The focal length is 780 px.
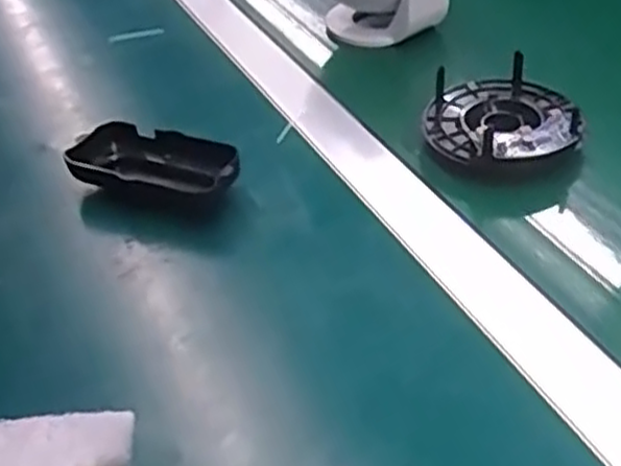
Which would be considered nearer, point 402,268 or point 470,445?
point 470,445

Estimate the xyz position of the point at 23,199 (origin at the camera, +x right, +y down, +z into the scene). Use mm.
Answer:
(-175, -21, 476)

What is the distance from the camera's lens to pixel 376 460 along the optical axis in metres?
0.346

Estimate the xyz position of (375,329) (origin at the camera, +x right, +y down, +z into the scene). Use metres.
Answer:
(0.032, 0.048, 0.390)

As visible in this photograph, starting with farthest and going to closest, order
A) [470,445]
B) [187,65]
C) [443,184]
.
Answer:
[187,65]
[443,184]
[470,445]

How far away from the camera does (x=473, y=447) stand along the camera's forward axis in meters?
0.343

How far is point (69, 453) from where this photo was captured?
26.2cm

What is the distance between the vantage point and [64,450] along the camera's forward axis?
0.867 feet

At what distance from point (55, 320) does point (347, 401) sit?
16.4 cm

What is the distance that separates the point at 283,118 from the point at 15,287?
0.686ft

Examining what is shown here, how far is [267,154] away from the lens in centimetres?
52.7

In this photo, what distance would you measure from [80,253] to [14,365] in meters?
0.078

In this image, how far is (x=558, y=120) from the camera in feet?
1.587

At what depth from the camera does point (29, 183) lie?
48.7 centimetres

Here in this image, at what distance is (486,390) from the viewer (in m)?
0.357

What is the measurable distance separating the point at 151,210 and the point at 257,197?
0.065 metres

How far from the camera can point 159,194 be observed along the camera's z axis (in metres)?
0.483

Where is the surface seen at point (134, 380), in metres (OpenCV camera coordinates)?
(-0.085, 0.071, 0.381)

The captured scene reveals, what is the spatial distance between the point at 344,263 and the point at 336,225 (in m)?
0.034

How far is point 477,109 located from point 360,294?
0.174m

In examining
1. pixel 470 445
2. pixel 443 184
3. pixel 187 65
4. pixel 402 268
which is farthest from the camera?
pixel 187 65

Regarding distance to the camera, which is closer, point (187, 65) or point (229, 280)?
point (229, 280)

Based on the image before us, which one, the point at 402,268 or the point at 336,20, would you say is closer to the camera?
the point at 402,268
